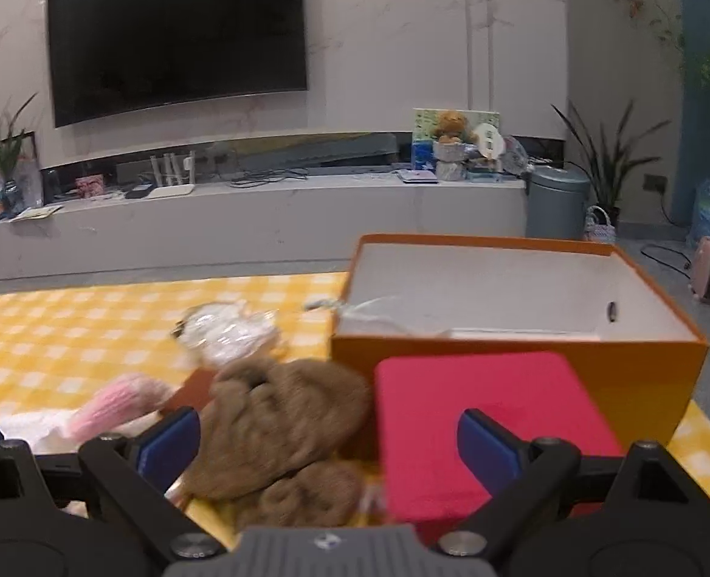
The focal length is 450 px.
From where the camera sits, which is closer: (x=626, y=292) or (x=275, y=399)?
(x=275, y=399)

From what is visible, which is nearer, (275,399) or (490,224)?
(275,399)

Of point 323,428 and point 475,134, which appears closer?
point 323,428

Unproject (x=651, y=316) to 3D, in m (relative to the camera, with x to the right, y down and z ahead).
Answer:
(0.271, 0.023, 0.353)

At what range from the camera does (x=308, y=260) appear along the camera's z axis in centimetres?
186.1

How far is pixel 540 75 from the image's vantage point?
1778 mm

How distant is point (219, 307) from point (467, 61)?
5.755ft

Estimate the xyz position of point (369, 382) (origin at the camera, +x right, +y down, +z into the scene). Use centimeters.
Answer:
(1.0, 6.3, 30.3)

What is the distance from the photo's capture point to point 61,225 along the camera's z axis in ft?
5.75

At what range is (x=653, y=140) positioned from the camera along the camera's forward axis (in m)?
1.89

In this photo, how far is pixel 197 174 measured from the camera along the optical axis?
6.368 feet

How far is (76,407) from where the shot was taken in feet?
1.27

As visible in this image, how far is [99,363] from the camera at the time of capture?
0.46m

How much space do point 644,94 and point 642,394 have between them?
2199 mm

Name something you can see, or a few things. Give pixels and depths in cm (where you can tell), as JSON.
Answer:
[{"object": "crinkly clear plastic bag", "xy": [228, 331]}, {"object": "open orange box", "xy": [520, 297], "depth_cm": 48.4}, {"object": "red box", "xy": [479, 382], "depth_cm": 24.4}]

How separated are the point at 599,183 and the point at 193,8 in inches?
75.01

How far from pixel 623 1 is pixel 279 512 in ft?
8.00

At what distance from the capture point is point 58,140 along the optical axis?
182.0cm
